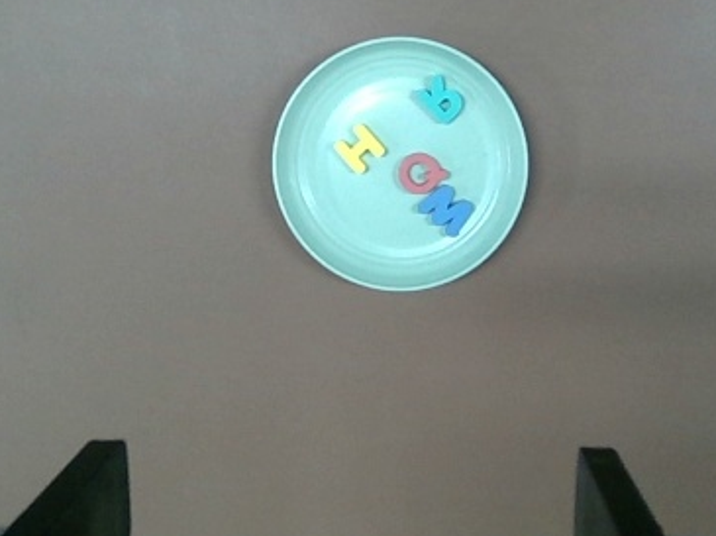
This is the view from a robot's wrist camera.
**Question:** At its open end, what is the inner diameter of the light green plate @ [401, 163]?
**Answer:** ~7 inches

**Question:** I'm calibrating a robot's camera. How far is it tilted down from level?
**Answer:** ~75°

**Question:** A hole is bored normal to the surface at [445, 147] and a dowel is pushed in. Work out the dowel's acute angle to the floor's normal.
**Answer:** ~1°

